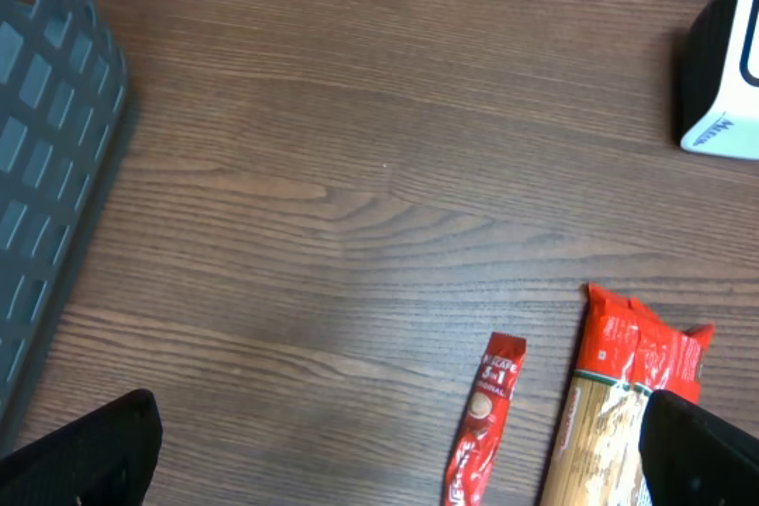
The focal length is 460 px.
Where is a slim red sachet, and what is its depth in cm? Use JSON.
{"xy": [468, 471], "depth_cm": 30.5}
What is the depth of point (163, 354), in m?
0.320
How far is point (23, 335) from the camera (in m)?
0.281
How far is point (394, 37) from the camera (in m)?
0.388
